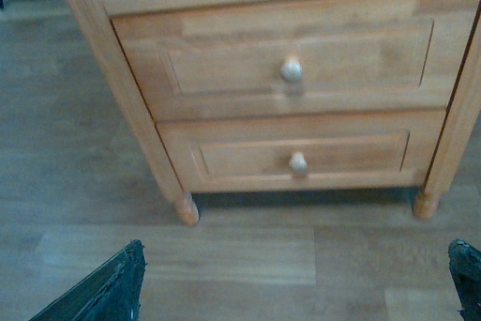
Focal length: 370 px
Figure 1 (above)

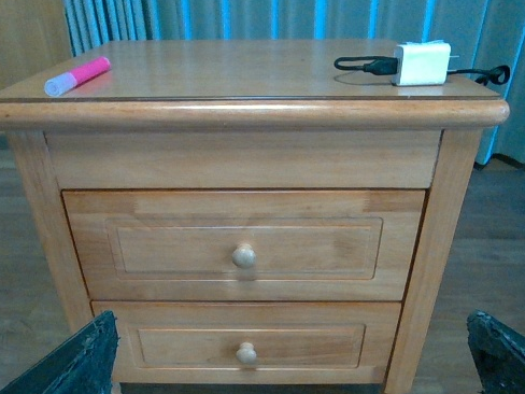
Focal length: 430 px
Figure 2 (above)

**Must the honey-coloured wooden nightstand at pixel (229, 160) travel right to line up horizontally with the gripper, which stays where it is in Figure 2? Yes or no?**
Yes

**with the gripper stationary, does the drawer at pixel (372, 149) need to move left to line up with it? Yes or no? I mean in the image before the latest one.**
Yes

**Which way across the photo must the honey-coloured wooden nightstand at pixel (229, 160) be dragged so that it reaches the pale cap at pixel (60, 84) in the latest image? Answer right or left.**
Left

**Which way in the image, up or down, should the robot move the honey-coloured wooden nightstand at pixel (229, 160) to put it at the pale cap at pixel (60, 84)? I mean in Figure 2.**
Up

